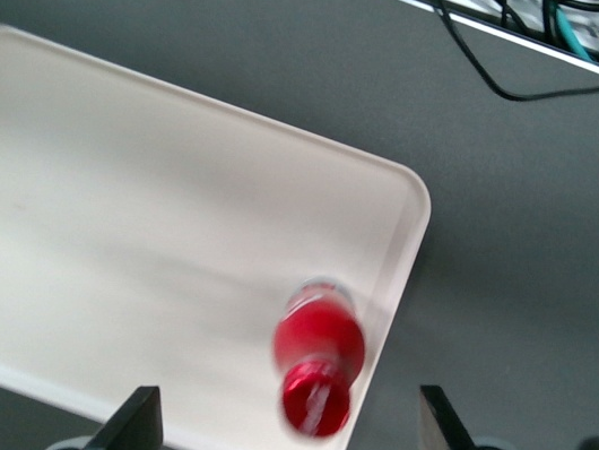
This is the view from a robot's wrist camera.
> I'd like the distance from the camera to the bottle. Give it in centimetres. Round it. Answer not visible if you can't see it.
Maybe 21 centimeters.
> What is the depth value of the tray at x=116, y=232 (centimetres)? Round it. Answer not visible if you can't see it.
Roughly 35 centimeters from the viewpoint.
